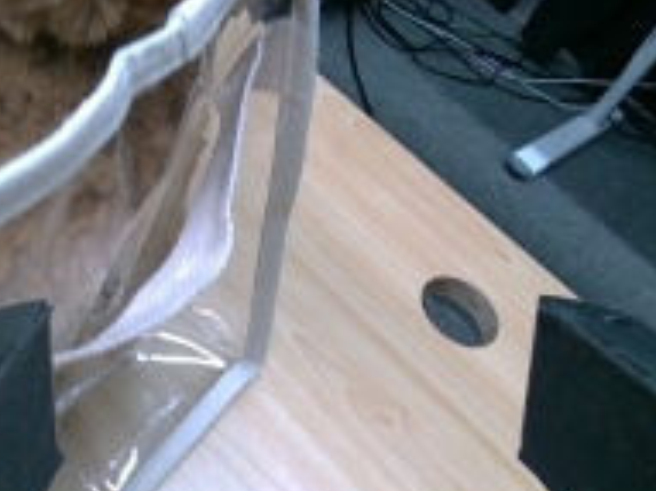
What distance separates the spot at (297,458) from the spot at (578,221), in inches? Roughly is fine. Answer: 59
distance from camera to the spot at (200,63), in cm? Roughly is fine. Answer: 18
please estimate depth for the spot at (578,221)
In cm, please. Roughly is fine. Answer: 172
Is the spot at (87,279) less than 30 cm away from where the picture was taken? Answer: yes
